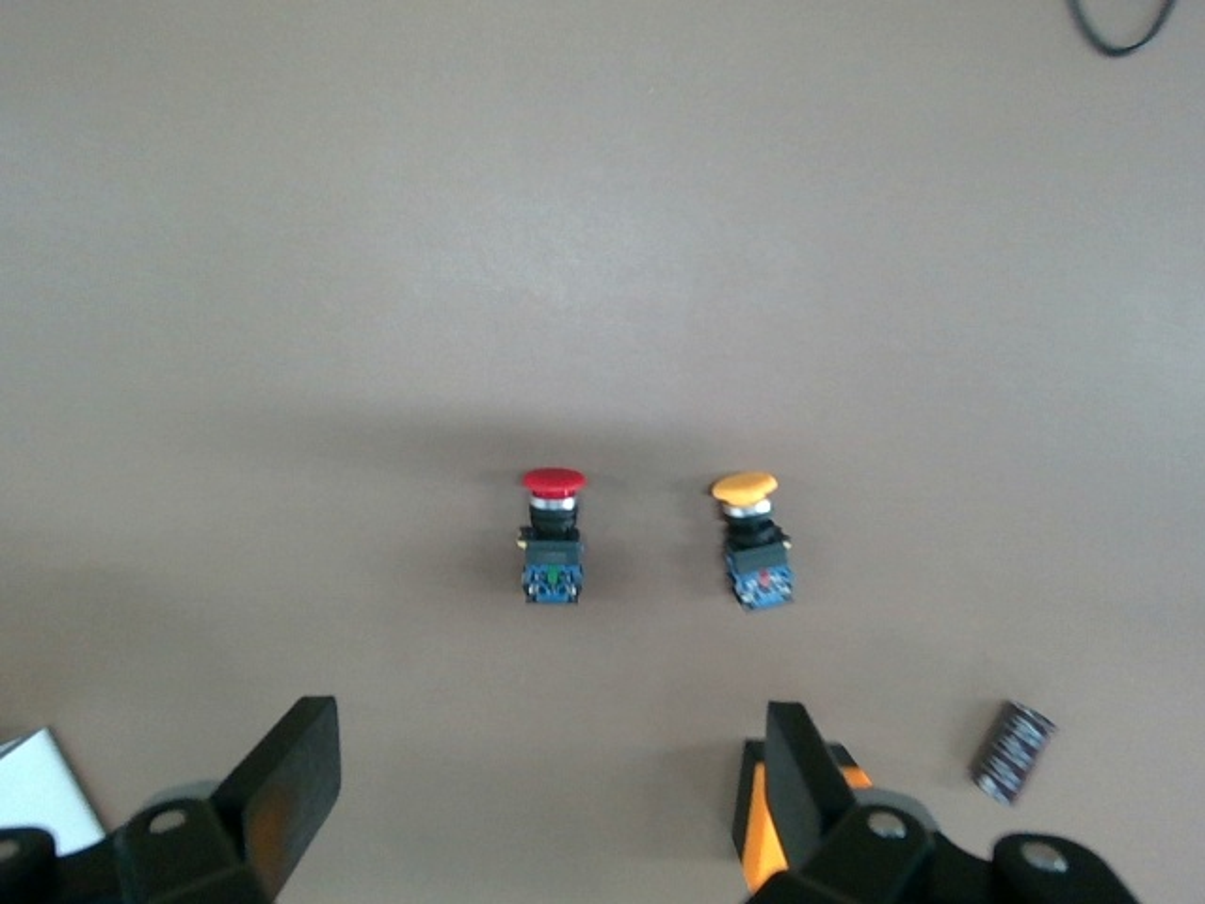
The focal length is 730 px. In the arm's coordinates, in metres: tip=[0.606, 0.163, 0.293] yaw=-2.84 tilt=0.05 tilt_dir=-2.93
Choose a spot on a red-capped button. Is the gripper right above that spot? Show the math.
Red-capped button: pixel (552, 535)
Spot straight below the gripper: (560, 501)
Error right in the image: about -0.005 m
Error up in the image: about -0.023 m
Image right, in the arm's axes = (cos(yaw), sin(yaw)) = (cos(-2.84), sin(-2.84)) = (-0.955, -0.297)
Image up, in the arm's axes = (-sin(yaw), cos(yaw)) = (0.297, -0.955)
Move = error right * image right + error up * image up = -0.005 * (-0.955, -0.297) + (-0.023) * (0.297, -0.955) = (-0.002, 0.023) m
New position = tip + move = (0.606, 0.163) + (-0.002, 0.023) = (0.604, 0.186) m
Distance to move = sqrt((-0.002)^2 + 0.023^2) = 0.023 m
Lined up (within 0.02 m)? 0.023 >= 0.02, so no
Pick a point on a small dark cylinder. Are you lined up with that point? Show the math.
Small dark cylinder: pixel (1013, 750)
Spot straight below the gripper: (560, 501)
Error right in the image: about 0.300 m
Error up in the image: about -0.181 m
Image right, in the arm's axes = (cos(yaw), sin(yaw)) = (cos(-2.84), sin(-2.84)) = (-0.955, -0.297)
Image up, in the arm's axes = (-sin(yaw), cos(yaw)) = (0.297, -0.955)
Move = error right * image right + error up * image up = 0.300 * (-0.955, -0.297) + (-0.181) * (0.297, -0.955) = (-0.340, 0.084) m
New position = tip + move = (0.606, 0.163) + (-0.340, 0.084) = (0.266, 0.247) m
Distance to move = sqrt((-0.340)^2 + 0.084^2) = 0.350 m
Lined up (within 0.02 m)? 0.350 >= 0.02, so no
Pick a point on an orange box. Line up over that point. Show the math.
Orange box: pixel (754, 840)
Spot straight below the gripper: (560, 501)
Error right in the image: about 0.117 m
Error up in the image: about -0.220 m
Image right, in the arm's axes = (cos(yaw), sin(yaw)) = (cos(-2.84), sin(-2.84)) = (-0.955, -0.297)
Image up, in the arm's axes = (-sin(yaw), cos(yaw)) = (0.297, -0.955)
Move = error right * image right + error up * image up = 0.117 * (-0.955, -0.297) + (-0.220) * (0.297, -0.955) = (-0.177, 0.175) m
New position = tip + move = (0.606, 0.163) + (-0.177, 0.175) = (0.429, 0.338) m
Distance to move = sqrt((-0.177)^2 + 0.175^2) = 0.249 m
Already lined up (within 0.02 m)? 0.249 >= 0.02, so no
